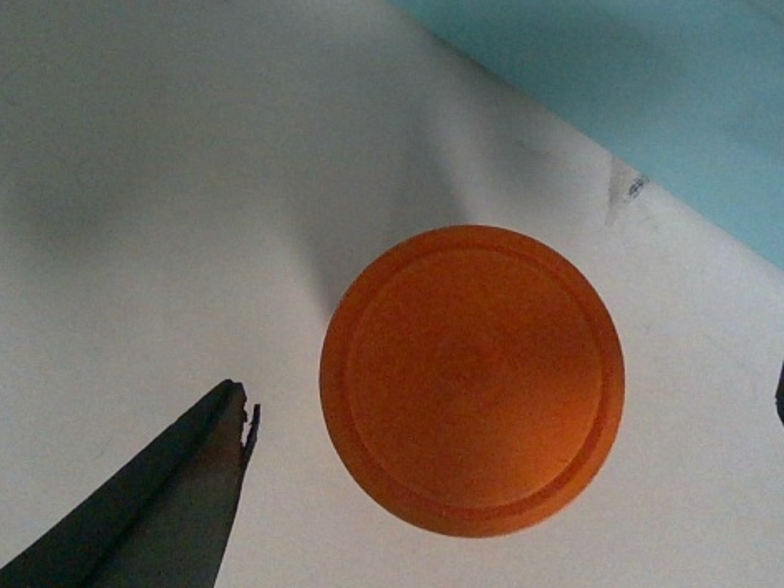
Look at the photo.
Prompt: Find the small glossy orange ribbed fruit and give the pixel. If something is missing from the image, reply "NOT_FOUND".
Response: NOT_FOUND

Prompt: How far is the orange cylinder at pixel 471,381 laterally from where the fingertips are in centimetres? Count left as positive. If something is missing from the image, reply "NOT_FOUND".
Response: 0.2

